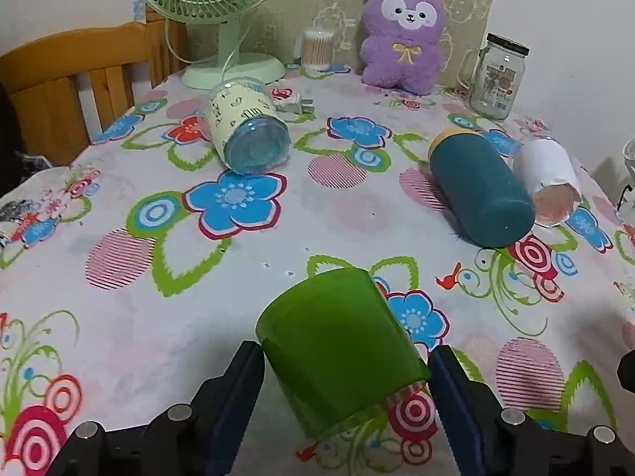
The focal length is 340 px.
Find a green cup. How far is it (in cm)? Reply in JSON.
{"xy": [344, 361], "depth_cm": 9.8}
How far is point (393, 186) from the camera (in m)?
0.295
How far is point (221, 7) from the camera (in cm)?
32.1
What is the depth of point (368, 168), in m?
0.310
